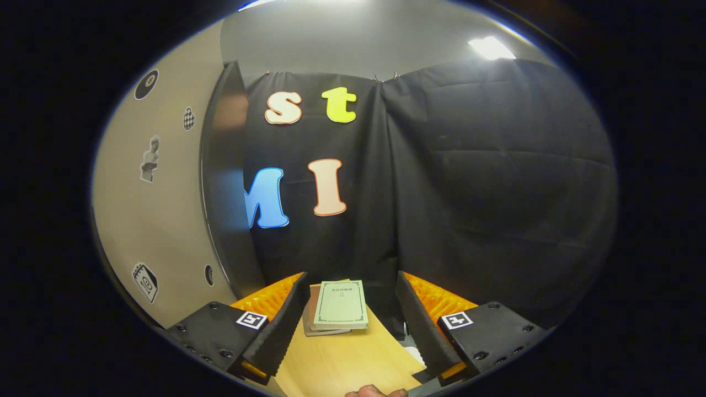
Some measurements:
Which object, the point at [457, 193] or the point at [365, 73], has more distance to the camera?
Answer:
The point at [365, 73].
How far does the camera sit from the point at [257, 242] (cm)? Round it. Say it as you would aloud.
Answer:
Seventy-six centimetres.
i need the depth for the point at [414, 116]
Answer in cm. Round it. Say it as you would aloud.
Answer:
Seventy-nine centimetres.
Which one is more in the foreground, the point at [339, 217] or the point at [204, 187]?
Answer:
The point at [204, 187].
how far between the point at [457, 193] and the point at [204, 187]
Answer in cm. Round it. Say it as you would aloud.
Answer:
Eighty-six centimetres.
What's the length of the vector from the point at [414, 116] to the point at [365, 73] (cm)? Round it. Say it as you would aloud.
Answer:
Sixty-four centimetres.
